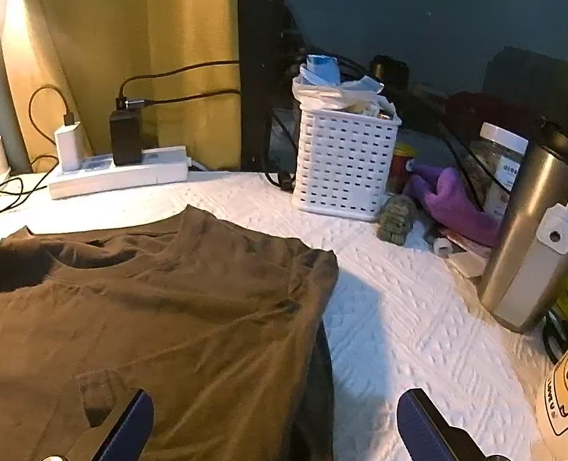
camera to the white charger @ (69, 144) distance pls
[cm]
37 centimetres
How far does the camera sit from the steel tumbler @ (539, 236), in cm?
19 centimetres
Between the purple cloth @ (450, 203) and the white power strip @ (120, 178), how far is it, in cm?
37 centimetres
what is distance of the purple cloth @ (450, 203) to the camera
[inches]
13 inches
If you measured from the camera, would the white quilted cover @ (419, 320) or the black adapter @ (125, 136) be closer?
the white quilted cover
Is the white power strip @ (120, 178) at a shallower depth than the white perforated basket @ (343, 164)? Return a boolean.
false
